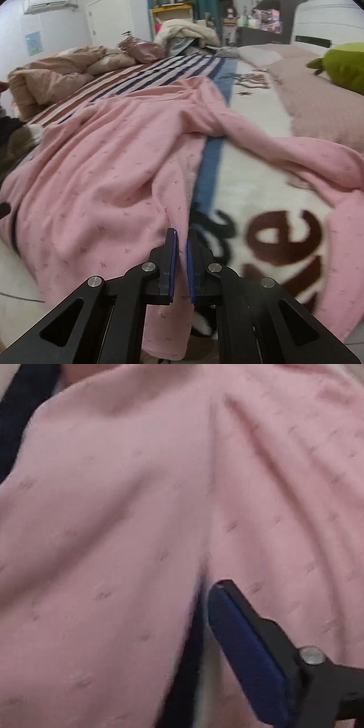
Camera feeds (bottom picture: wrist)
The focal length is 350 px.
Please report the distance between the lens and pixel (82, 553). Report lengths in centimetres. Close to 12.0 cm.
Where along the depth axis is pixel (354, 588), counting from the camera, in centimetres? That's 16.8 cm.
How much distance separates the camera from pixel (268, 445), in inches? Looks like 8.3 in.
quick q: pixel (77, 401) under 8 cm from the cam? No
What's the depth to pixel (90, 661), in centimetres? The depth is 10.7 cm.
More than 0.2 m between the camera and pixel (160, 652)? No
